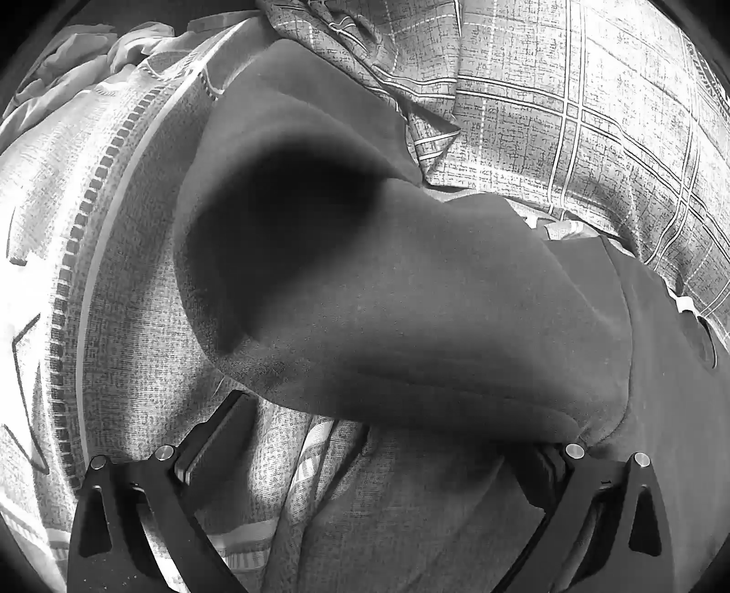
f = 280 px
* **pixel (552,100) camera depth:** 0.150 m
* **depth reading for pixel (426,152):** 0.211 m
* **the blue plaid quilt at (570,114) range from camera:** 0.149 m
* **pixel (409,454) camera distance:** 0.089 m
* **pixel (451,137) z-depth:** 0.206 m
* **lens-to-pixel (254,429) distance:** 0.098 m
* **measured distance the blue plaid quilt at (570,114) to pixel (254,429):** 0.306 m
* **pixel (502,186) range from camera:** 0.215 m
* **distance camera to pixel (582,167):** 0.170 m
